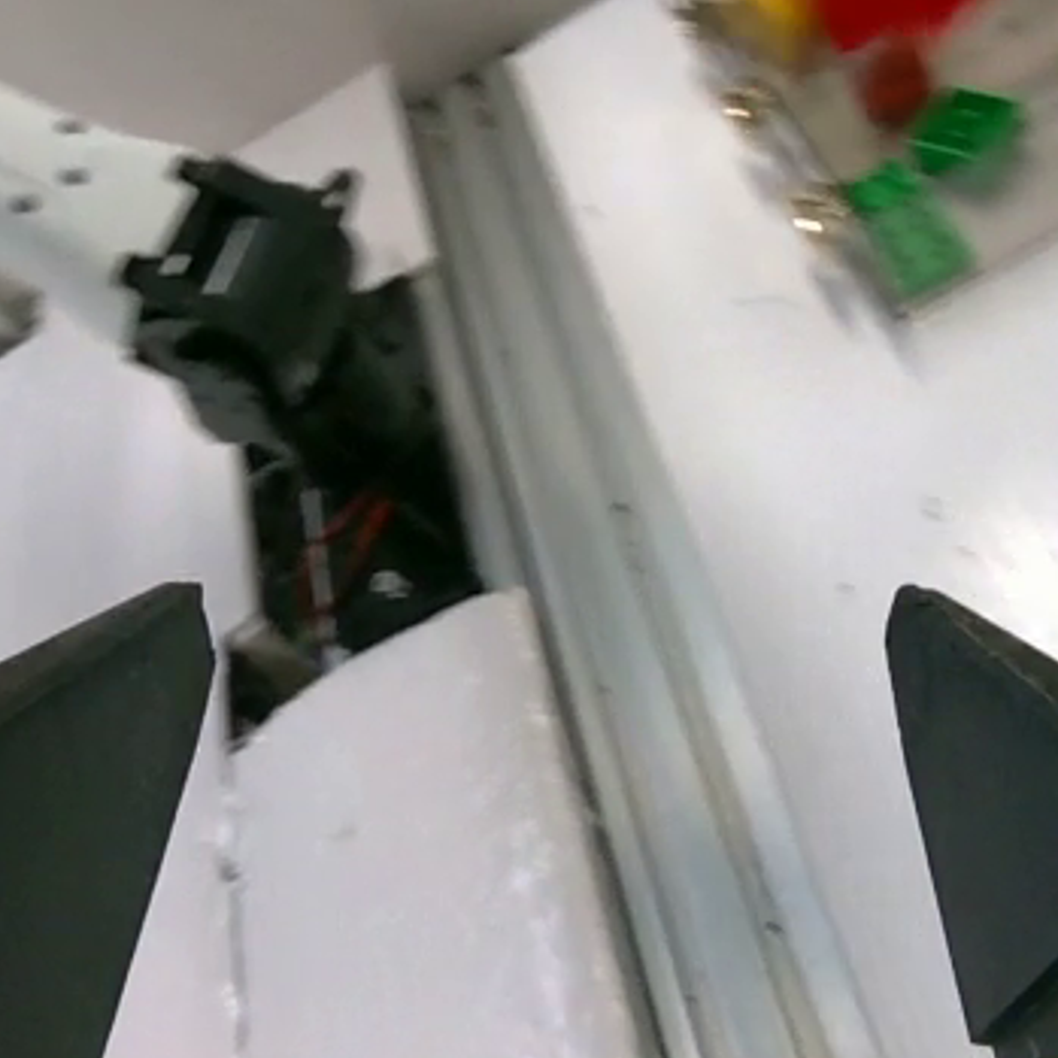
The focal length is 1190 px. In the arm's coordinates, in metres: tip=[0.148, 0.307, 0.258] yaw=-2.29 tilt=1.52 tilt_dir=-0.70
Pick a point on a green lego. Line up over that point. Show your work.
Green lego: pixel (917, 244)
Where the gripper would land: (964, 1012)
Gap right in the image ≈ 0.037 m, ignoring height (the point only appears left of the landing spot because of the viewpoint)
Gap up in the image ≈ 0.243 m
Image right, in the arm's axes = (cos(yaw), sin(yaw)) = (cos(-2.29), sin(-2.29)) = (-0.659, -0.752)
Image up, in the arm's axes = (-sin(yaw), cos(yaw)) = (0.752, -0.659)
Move = gap right × image right + gap up × image up = 0.037 × (-0.659, -0.752) + 0.243 × (0.752, -0.659) = (0.158, -0.188) m
Goal = tip + move = (0.148, 0.307) + (0.158, -0.188) = (0.306, 0.119) m
Length of the move = √(0.158² + (-0.188)²) = 0.246 m
Lined up before moving (within 0.02 m)? 0.246 ≥ 0.02, so no
